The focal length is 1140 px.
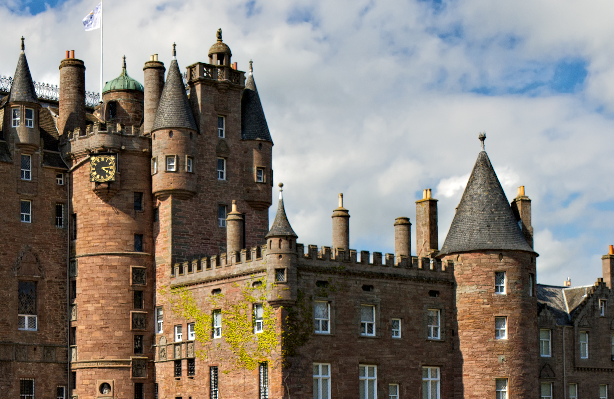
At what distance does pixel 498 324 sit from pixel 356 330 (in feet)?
24.0

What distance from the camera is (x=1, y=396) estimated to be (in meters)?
57.6

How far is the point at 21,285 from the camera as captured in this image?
59.4 m

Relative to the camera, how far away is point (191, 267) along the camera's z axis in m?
57.8

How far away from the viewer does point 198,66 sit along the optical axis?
6120 centimetres

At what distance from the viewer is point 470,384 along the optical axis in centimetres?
5676

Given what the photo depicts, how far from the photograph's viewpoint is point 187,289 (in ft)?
189

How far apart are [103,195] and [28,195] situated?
166 inches

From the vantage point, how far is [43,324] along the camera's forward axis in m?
59.7

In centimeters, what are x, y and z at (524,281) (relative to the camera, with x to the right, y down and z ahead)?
(1075, 405, 5712)

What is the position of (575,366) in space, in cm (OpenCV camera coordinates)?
(1479, 925, 6387)

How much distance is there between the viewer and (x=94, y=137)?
5950cm

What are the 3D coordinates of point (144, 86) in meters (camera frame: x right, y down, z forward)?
(-8.98, -6.22, 62.47)

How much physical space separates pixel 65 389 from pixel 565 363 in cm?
2734

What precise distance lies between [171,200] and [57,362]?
35.2 ft

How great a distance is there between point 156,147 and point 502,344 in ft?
66.4

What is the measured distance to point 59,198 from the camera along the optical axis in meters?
61.5

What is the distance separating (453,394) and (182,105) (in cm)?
2033
